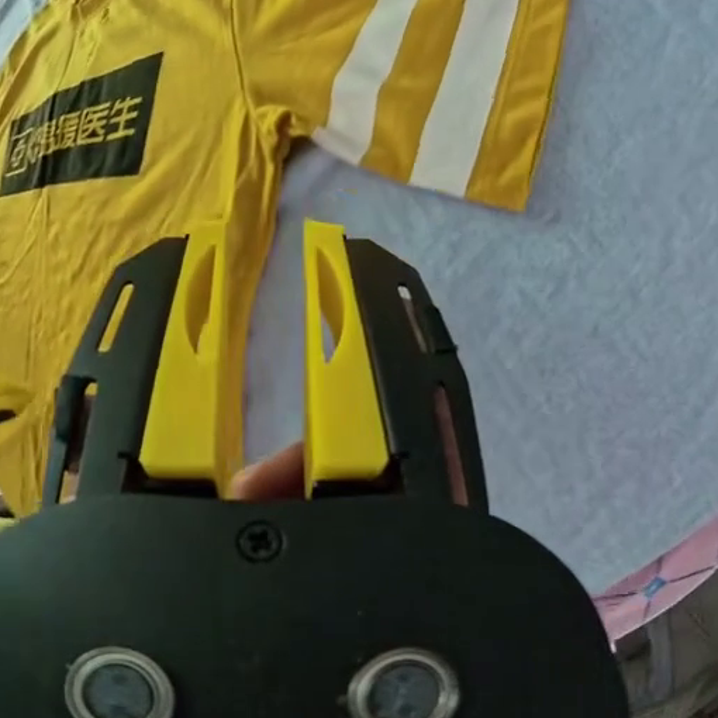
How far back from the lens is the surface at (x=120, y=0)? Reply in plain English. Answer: It's about 24.0 centimetres away.
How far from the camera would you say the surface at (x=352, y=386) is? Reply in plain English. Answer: The depth is 7.8 centimetres.
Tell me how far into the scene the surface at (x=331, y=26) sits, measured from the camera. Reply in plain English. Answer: Looks like 19.0 centimetres.
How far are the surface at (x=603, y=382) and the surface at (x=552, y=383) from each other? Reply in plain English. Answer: Just about 2.7 centimetres.
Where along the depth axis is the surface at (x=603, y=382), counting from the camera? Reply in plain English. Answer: Depth: 18.6 centimetres.
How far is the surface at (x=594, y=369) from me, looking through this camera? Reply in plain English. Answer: Roughly 18.7 centimetres from the viewpoint.
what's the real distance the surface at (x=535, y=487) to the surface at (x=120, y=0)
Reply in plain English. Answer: About 55.7 centimetres apart.
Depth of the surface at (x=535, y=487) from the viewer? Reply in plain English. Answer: That's 20.4 centimetres.
